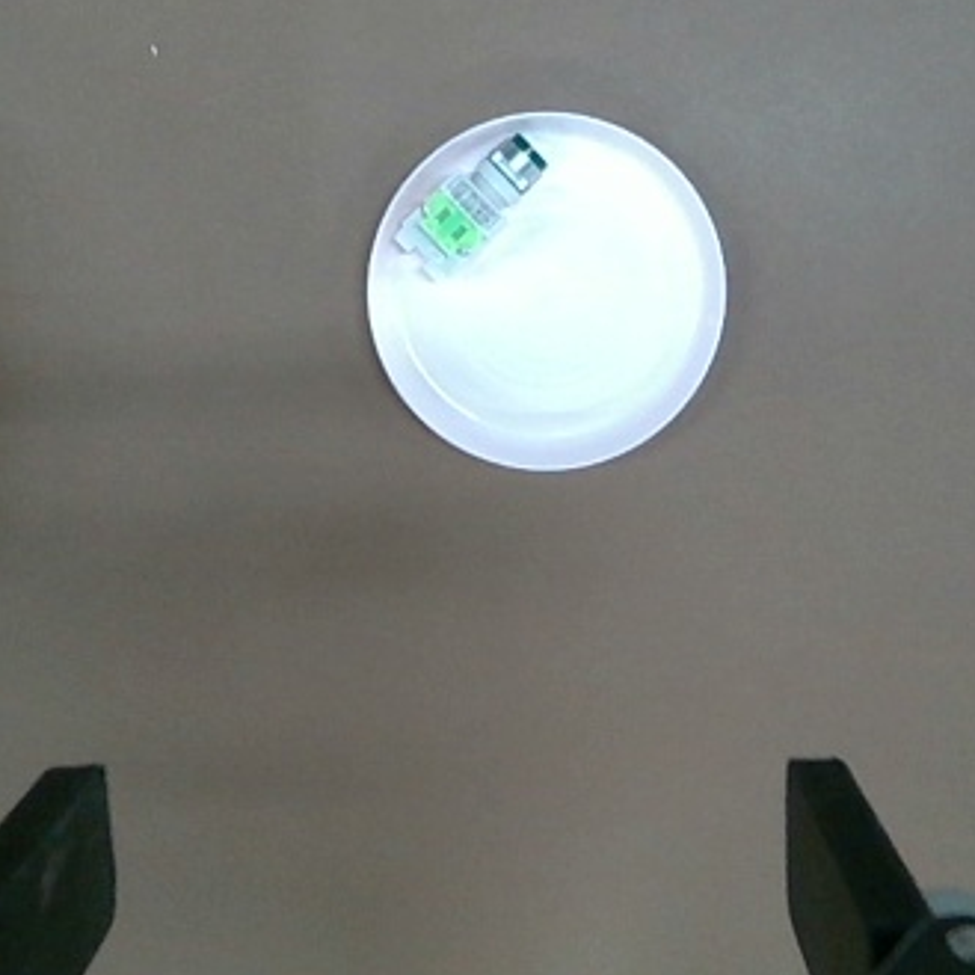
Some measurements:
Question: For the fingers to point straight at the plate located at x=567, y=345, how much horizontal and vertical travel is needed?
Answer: right 1.4 inches and up 0.8 inches

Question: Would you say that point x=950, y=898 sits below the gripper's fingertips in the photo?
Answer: yes

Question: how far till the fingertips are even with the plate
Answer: 17.6 inches

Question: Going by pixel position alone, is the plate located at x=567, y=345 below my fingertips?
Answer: no

